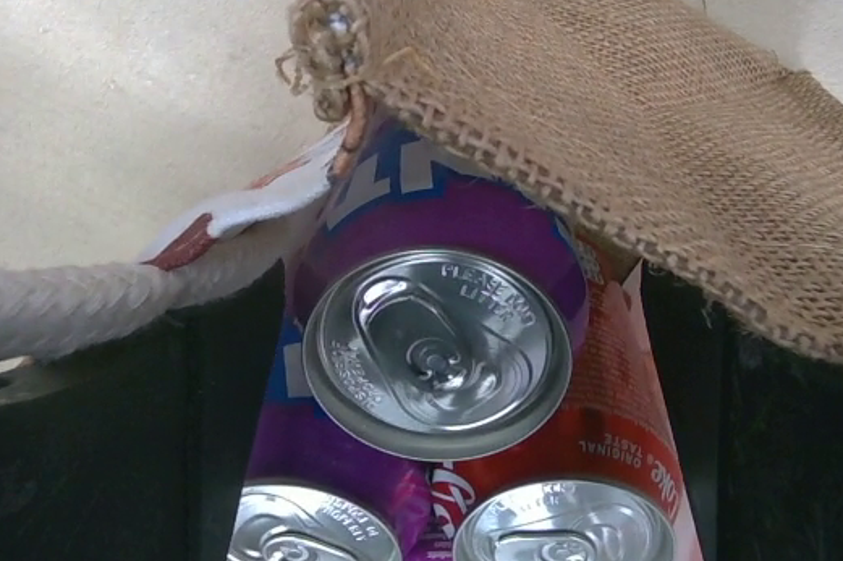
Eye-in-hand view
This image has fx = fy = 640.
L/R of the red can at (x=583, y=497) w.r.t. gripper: Right
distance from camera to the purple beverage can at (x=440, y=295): 4.7 inches
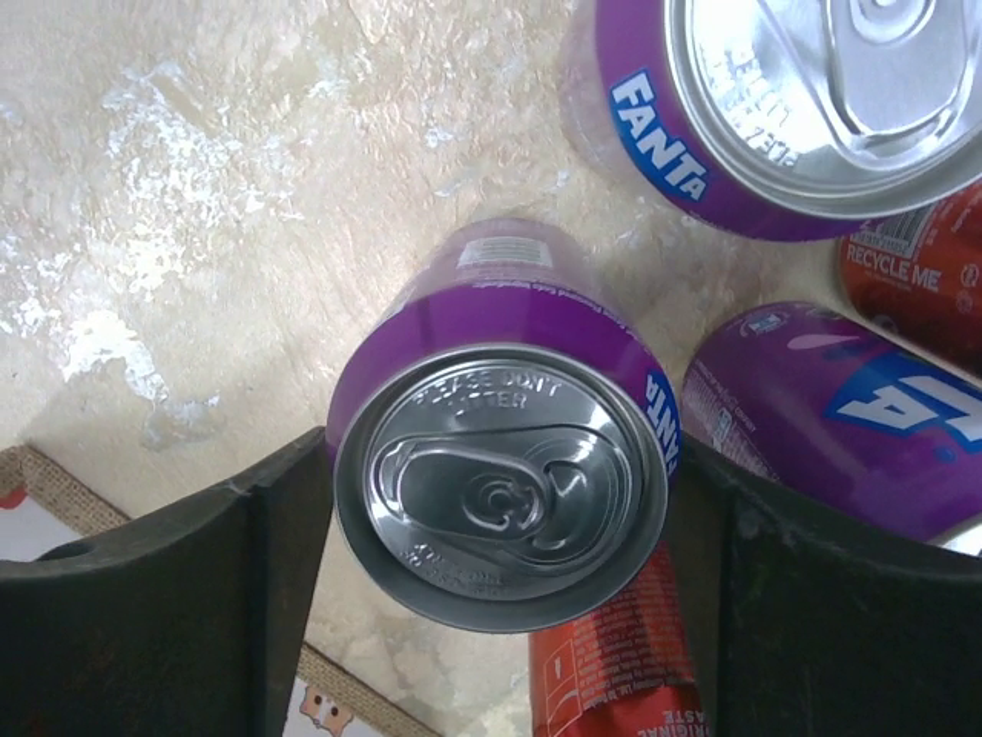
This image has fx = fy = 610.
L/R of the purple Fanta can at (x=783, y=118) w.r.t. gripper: Right
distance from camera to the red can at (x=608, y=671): 5.5 inches
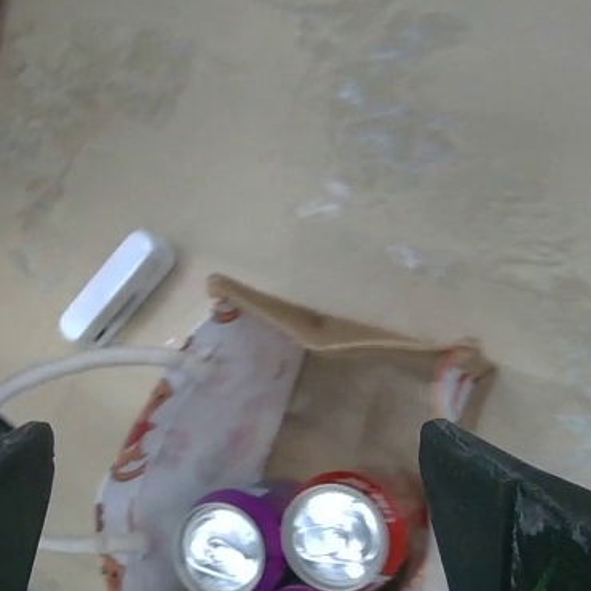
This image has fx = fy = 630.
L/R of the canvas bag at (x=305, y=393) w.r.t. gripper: Right
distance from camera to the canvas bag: 17.8 inches
